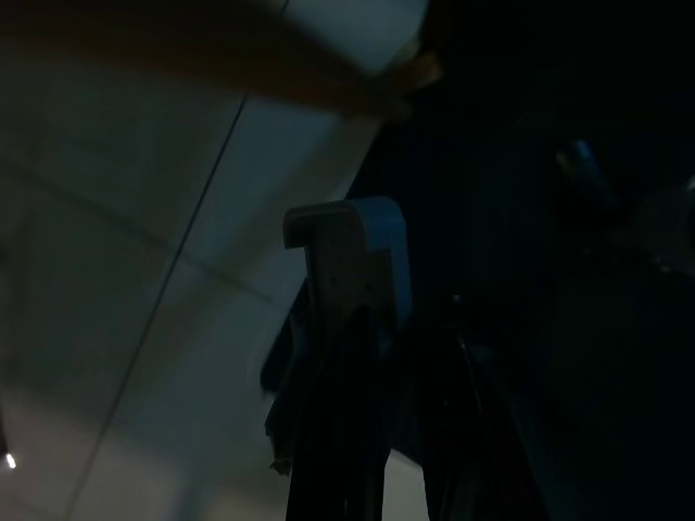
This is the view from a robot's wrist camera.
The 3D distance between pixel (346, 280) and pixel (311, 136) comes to 53cm.
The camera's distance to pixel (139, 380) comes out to 76cm.
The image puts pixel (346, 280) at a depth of 12cm.
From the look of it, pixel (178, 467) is 78cm from the camera.
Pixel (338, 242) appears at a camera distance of 12cm.
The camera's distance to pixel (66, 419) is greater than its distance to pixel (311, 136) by 18cm.
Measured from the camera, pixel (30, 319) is 79cm away.
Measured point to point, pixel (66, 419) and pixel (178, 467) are 22cm apart.
